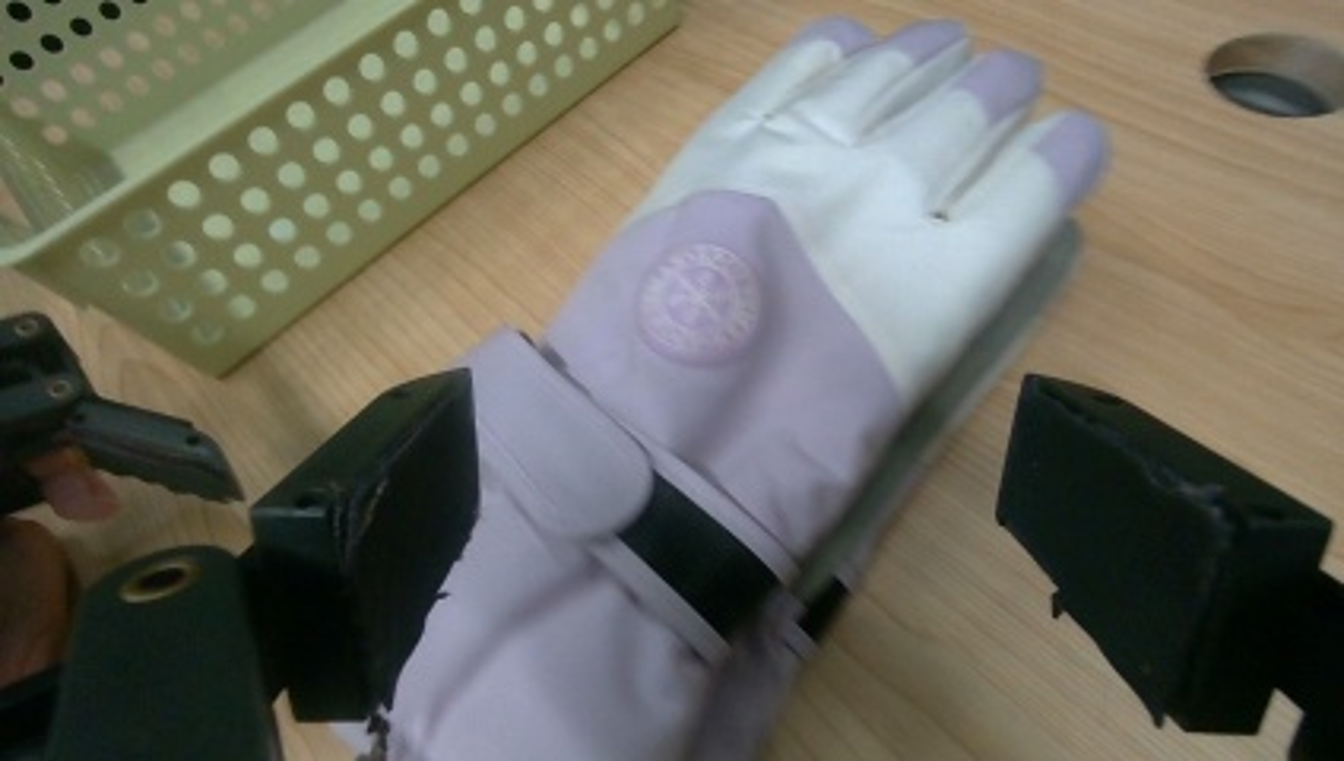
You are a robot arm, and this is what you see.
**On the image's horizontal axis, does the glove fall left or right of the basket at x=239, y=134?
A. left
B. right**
B

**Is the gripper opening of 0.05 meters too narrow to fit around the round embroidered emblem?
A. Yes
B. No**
B

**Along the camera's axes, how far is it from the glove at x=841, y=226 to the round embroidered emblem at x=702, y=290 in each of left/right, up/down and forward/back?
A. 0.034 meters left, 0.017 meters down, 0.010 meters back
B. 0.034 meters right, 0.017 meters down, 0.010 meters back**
A

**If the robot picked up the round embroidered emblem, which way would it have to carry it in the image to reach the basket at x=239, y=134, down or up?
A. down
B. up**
B

